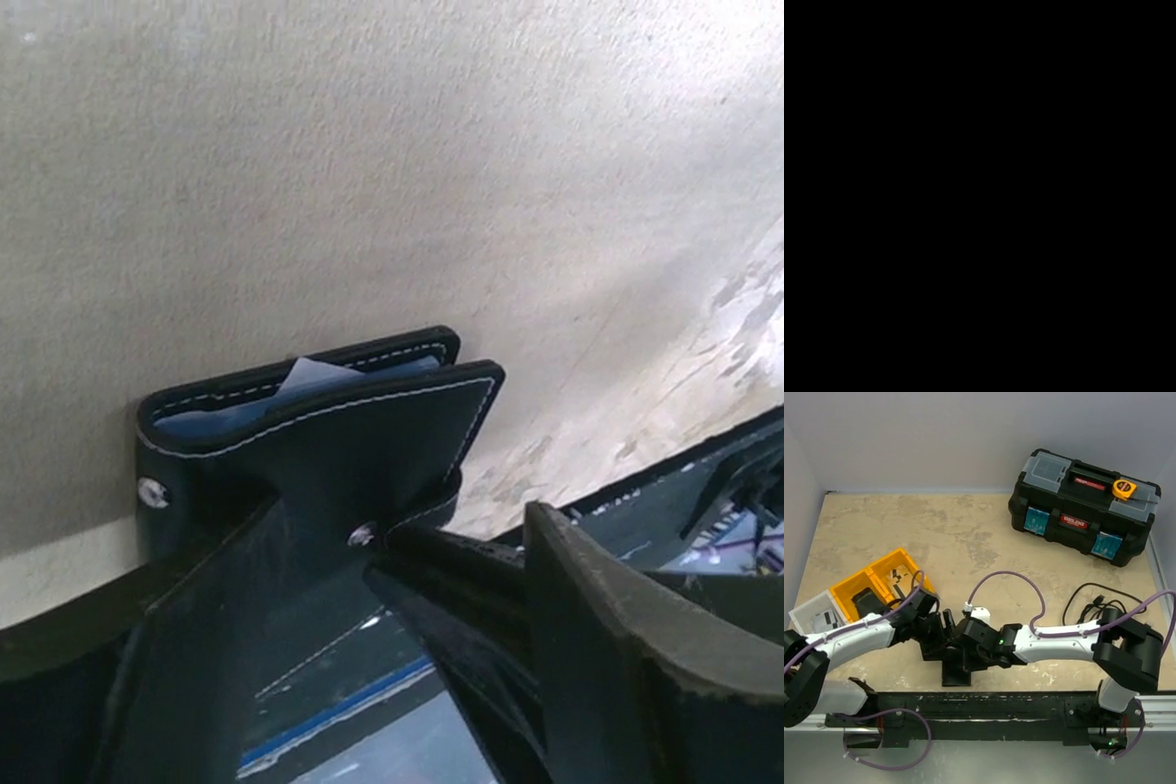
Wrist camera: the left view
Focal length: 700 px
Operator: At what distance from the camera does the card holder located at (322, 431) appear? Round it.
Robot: About 14 cm from the camera.
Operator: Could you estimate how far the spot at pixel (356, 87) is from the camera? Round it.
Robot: Around 11 cm.
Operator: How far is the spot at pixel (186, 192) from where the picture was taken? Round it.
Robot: The depth is 10 cm.
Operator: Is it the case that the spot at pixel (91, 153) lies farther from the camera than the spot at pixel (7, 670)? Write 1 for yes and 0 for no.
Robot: 1
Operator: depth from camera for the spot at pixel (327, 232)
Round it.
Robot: Maybe 12 cm.
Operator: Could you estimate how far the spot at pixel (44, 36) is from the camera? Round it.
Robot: 8 cm, roughly.
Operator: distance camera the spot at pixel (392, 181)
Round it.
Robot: 12 cm or so.
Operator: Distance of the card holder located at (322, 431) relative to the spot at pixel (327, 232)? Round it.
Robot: Somewhere around 4 cm.
